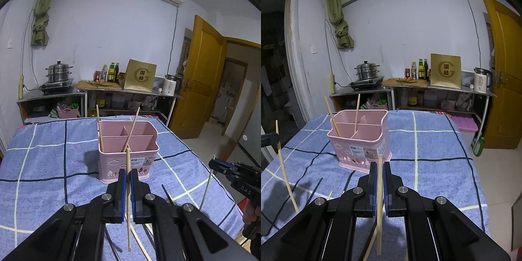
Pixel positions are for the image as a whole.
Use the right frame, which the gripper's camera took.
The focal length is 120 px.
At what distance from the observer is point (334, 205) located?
6.0 cm

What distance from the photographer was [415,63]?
135.6 centimetres

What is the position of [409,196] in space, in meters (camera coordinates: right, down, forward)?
(0.012, 0.041, 0.069)

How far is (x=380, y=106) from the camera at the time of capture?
1.28 meters

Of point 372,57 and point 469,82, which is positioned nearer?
point 469,82

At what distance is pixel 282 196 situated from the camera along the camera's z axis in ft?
0.70

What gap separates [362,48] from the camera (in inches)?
54.36

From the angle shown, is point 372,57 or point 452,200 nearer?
point 452,200

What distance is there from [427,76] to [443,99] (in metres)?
0.35

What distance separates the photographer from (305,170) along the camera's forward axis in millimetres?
310

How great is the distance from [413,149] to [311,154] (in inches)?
14.26

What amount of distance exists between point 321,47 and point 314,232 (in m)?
1.59

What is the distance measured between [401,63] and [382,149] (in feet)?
4.71

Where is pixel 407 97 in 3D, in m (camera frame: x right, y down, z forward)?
(0.206, -0.409, 1.483)

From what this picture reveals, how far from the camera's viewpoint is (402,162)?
338 millimetres

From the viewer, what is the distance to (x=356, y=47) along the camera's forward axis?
4.529 ft

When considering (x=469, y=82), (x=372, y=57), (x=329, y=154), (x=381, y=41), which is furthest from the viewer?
(x=372, y=57)
